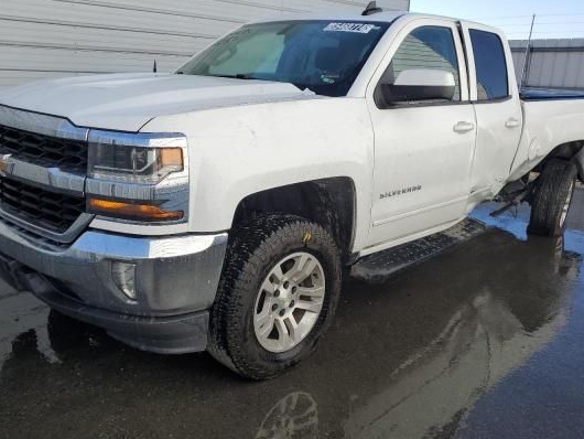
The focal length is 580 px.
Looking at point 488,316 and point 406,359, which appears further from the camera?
point 488,316

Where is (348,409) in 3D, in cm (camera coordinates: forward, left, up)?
(280, -27, -92)

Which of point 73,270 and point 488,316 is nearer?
point 73,270

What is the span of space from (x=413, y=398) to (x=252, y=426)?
0.84 metres

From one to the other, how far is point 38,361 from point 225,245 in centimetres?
139

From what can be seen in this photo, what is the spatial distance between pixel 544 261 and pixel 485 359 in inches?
87.0

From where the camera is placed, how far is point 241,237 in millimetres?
2754

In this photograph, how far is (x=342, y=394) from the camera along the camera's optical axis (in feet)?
9.61

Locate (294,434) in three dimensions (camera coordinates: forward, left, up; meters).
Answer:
(2.60, -0.01, -0.96)

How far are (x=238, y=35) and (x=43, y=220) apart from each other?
236 cm

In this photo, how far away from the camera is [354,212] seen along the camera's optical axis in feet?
10.7

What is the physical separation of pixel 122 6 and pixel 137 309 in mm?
5003

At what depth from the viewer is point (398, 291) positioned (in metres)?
4.37

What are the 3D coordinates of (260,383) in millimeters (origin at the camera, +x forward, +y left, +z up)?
(3004, 163, -850)

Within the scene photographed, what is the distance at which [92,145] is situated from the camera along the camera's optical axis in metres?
2.41

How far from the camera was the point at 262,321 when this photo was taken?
114 inches

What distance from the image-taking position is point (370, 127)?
10.6 ft

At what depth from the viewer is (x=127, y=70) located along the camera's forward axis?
6663 millimetres

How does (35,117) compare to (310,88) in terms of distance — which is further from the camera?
(310,88)

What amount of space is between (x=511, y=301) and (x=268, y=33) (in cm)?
264

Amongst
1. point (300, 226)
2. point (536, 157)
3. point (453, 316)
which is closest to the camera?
point (300, 226)

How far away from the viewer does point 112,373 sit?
3036 millimetres

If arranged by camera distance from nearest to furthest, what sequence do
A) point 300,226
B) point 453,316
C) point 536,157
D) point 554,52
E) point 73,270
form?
point 73,270
point 300,226
point 453,316
point 536,157
point 554,52
